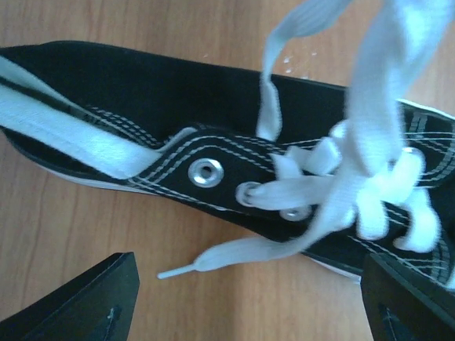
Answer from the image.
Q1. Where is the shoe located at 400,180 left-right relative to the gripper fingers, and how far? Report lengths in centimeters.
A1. 5.7 cm right

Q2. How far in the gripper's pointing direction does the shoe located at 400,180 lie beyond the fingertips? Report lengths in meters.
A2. ~0.031 m

